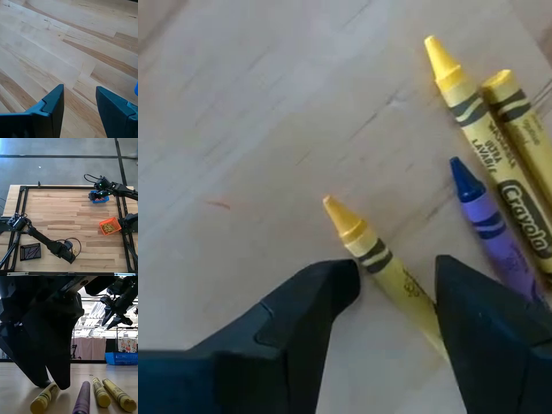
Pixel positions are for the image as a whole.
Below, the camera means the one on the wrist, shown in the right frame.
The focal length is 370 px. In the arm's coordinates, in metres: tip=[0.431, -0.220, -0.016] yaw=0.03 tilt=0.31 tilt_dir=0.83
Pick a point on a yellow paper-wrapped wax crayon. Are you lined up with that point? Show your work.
Yellow paper-wrapped wax crayon: pixel (377, 259)
Where the gripper would land: (385, 274)
Offset right in the image ≈ -0.005 m
Offset up in the image ≈ 0.006 m
Image right, in the arm's axes = (cos(yaw), sin(yaw)) = (cos(0.03), sin(0.03)) = (1.000, 0.030)
Image up, in the arm's axes = (-sin(yaw), cos(yaw)) = (-0.030, 1.000)
Move = offset right · image right + offset up · image up = -0.005 · (1.000, 0.030) + 0.006 · (-0.030, 1.000) = (-0.005, 0.006) m
Goal = tip + move = (0.431, -0.220) + (-0.005, 0.006) = (0.426, -0.214) m
Distance to move = √((-0.005)² + 0.006²) = 0.008 m
Lined up (within 0.02 m)? 0.008 < 0.02, so yes
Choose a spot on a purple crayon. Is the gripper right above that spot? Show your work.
Purple crayon: pixel (492, 231)
Where the gripper would land: (385, 274)
Offset right in the image ≈ 0.029 m
Offset up in the image ≈ 0.013 m
Image right, in the arm's axes = (cos(yaw), sin(yaw)) = (cos(0.03), sin(0.03)) = (1.000, 0.030)
Image up, in the arm's axes = (-sin(yaw), cos(yaw)) = (-0.030, 1.000)
Move = offset right · image right + offset up · image up = 0.029 · (1.000, 0.030) + 0.013 · (-0.030, 1.000) = (0.029, 0.014) m
Goal = tip + move = (0.431, -0.220) + (0.029, 0.014) = (0.460, -0.206) m
Distance to move = √(0.029² + 0.014²) = 0.032 m
Lined up (within 0.02 m)? 0.032 ≥ 0.02, so no
